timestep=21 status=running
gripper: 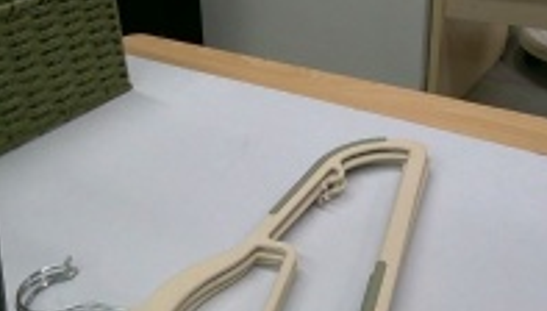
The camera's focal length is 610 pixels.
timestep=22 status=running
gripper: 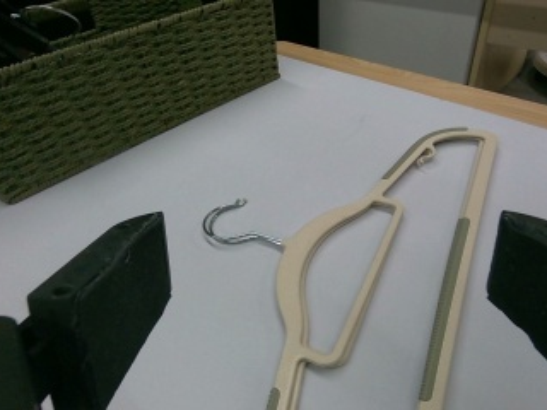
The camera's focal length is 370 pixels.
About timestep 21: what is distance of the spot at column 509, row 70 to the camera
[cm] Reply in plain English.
The spot at column 509, row 70 is at a depth of 196.7 centimeters.

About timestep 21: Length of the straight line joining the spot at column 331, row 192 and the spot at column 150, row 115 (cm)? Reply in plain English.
The direct distance between the spot at column 331, row 192 and the spot at column 150, row 115 works out to 21.2 centimeters.

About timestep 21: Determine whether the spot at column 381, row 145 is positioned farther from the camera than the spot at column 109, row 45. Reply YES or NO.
NO

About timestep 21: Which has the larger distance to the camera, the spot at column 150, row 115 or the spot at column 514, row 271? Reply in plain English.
Out of the spot at column 150, row 115 and the spot at column 514, row 271, the one further from the camera is the spot at column 150, row 115.

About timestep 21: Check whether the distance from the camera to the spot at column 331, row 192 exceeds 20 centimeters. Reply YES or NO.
YES

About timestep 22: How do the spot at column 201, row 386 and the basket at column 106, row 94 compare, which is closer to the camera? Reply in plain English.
Between the spot at column 201, row 386 and the basket at column 106, row 94, the one more in the foreground is the spot at column 201, row 386.

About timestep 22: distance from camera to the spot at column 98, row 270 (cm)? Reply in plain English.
The spot at column 98, row 270 lies at roughly 6.9 centimeters from the camera.

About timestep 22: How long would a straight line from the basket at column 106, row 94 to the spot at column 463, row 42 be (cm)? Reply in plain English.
The distance from the basket at column 106, row 94 to the spot at column 463, row 42 is 135.6 centimeters.

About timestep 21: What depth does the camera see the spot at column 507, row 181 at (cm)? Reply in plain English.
The camera is separated from the spot at column 507, row 181 by 42.4 centimeters.

